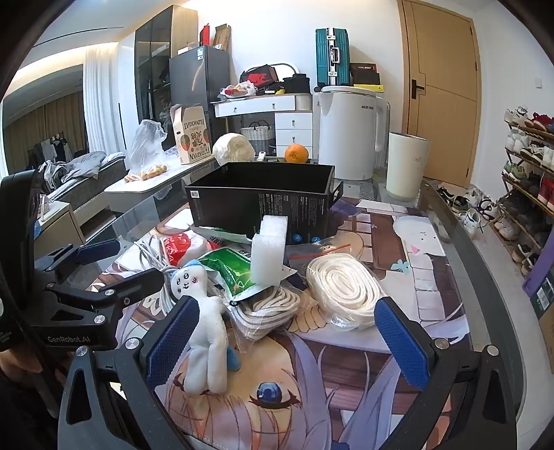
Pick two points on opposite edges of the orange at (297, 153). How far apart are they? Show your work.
Real size ~ 6.3 cm
Opposite edges: (284, 152), (308, 154)
Size in pixels = sqrt((308 - 284)**2 + (154 - 152)**2) = 24 px
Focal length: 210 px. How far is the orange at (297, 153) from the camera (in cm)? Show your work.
Depth = focal length * real size / size in pixels = 210 * 6.3 / 24 = 55.1 cm
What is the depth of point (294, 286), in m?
0.202
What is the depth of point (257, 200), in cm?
22.9
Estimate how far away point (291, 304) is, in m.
0.164
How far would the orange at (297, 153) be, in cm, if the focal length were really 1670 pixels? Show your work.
Depth = focal length * real size / size in pixels = 1670 * 6.3 / 24 = 438.4 cm
